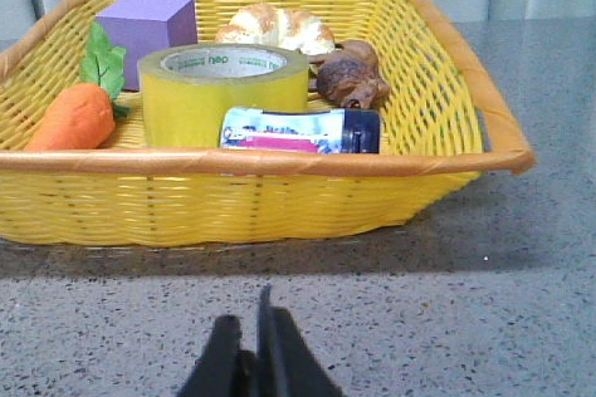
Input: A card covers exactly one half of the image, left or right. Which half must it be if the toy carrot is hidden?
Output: left
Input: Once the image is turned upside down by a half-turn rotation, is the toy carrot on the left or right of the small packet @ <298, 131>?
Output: right
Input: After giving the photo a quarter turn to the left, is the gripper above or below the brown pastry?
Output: below
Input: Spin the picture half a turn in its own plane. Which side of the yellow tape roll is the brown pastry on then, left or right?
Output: left
